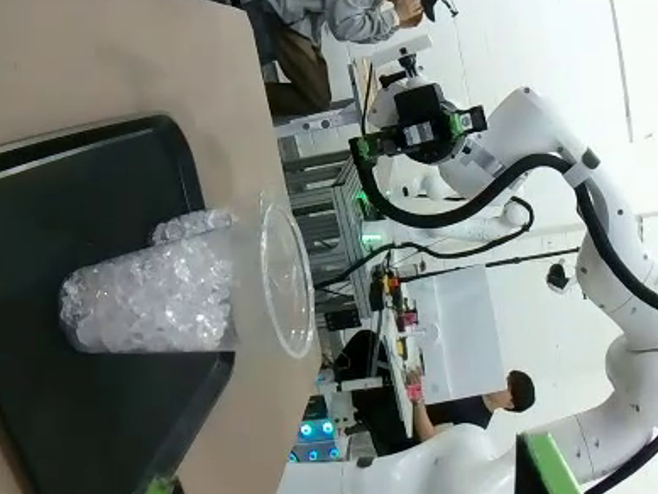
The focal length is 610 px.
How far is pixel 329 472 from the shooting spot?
3.058 ft

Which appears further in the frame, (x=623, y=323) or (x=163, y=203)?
(x=623, y=323)

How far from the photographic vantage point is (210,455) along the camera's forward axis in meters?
0.554

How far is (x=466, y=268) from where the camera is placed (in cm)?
280.1

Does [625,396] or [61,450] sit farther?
[625,396]

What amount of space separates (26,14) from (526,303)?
3623 mm

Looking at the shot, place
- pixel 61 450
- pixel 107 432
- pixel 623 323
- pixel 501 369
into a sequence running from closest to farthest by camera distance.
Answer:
pixel 61 450 < pixel 107 432 < pixel 623 323 < pixel 501 369

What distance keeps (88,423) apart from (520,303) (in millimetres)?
3564

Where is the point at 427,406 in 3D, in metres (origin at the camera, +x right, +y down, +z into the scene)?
(0.488, 0.791, 2.946)

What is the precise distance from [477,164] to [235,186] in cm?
32.1

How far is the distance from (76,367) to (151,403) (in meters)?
0.100

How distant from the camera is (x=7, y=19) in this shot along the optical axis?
346mm

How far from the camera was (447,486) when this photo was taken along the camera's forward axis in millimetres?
854

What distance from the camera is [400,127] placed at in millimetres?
669

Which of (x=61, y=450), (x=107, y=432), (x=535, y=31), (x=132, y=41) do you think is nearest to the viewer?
(x=61, y=450)

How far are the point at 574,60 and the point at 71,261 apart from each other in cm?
365.3

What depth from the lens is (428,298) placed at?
2.794 m

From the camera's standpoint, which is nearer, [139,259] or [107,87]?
[139,259]

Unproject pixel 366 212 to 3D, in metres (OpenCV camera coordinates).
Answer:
(0.168, -0.157, 2.763)

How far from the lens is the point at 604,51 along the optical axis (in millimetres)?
3369

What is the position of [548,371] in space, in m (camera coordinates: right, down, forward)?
(1.424, 0.793, 3.733)

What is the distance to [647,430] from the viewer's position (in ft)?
2.578

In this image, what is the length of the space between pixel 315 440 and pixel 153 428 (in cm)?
269.3
